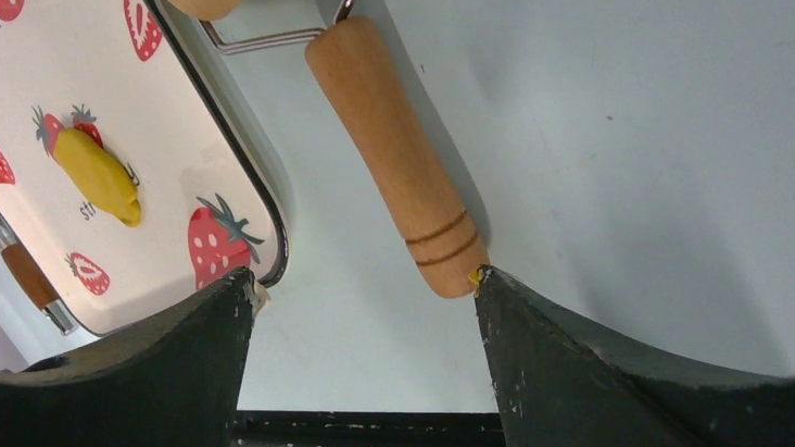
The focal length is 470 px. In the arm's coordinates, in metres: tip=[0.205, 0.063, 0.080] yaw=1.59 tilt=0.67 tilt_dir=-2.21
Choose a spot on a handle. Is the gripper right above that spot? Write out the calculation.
Handle: at (348, 57)
Spot straight below the gripper: (422, 223)
Offset right in the picture: about -0.033 m
Offset up in the picture: about 0.059 m
Picture right, in the arm's axes = (cos(yaw), sin(yaw)) = (cos(1.59), sin(1.59)) = (-0.019, 1.000)
Picture up, in the arm's axes = (-sin(yaw), cos(yaw)) = (-1.000, -0.019)
Move = offset right * picture right + offset up * picture up = -0.033 * (-0.019, 1.000) + 0.059 * (-1.000, -0.019) = (-0.058, -0.034) m
New position = tip + move = (0.205, 0.063) + (-0.058, -0.034) = (0.147, 0.029) m
Length of the move = sqrt((-0.058)^2 + (-0.034)^2) = 0.067 m
Lined up (within 0.02 m)? 0.067 >= 0.02, so no
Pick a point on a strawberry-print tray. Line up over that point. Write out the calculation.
Strawberry-print tray: at (60, 57)
Spot straight below the gripper: (422, 223)
Offset right in the picture: about -0.272 m
Offset up in the picture: about 0.038 m
Picture right, in the arm's axes = (cos(yaw), sin(yaw)) = (cos(1.59), sin(1.59)) = (-0.019, 1.000)
Picture up, in the arm's axes = (-sin(yaw), cos(yaw)) = (-1.000, -0.019)
Move = offset right * picture right + offset up * picture up = -0.272 * (-0.019, 1.000) + 0.038 * (-1.000, -0.019) = (-0.033, -0.273) m
New position = tip + move = (0.205, 0.063) + (-0.033, -0.273) = (0.172, -0.210) m
Length of the move = sqrt((-0.033)^2 + (-0.273)^2) = 0.275 m
Lined up already (within 0.02 m)? 0.275 >= 0.02, so no
